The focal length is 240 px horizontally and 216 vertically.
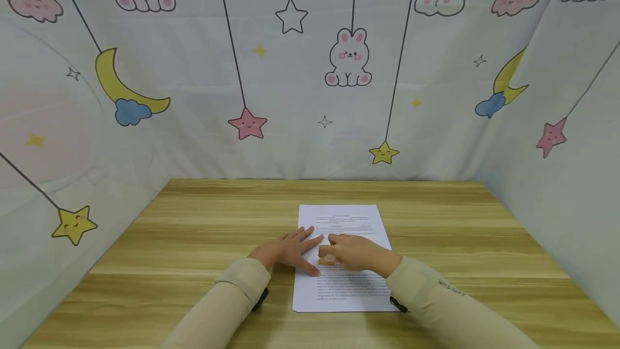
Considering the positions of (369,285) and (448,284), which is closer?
(448,284)

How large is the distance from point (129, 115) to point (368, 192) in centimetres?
69.3

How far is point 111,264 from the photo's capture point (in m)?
0.505

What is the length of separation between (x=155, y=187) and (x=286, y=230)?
1.391 feet

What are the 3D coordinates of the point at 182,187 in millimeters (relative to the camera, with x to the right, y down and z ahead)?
(-406, 45, 732)

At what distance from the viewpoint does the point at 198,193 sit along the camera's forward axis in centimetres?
71.5

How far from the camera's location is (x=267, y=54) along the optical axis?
0.562m

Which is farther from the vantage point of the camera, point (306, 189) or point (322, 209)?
point (306, 189)

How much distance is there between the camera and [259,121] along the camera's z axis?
66.5 centimetres

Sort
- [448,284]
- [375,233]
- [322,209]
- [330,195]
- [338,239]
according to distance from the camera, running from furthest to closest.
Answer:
[330,195] → [322,209] → [375,233] → [338,239] → [448,284]

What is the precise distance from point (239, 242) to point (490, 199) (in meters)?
0.708

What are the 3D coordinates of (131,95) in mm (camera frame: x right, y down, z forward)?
(-462, -222, 601)

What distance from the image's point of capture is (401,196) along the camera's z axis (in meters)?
0.711

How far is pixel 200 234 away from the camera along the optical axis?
22.57 inches

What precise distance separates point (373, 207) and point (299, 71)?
0.441 metres

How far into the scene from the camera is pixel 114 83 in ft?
1.854

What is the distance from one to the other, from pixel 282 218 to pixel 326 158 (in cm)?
24.7

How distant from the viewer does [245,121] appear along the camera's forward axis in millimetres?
662

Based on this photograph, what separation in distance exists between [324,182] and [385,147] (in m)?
0.226

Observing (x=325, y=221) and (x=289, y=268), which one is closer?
(x=289, y=268)

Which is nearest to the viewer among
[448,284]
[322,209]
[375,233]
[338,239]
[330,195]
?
[448,284]

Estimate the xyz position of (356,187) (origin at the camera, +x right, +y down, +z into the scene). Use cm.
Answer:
(13.7, 4.7, 75.8)

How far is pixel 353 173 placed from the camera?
2.540 feet
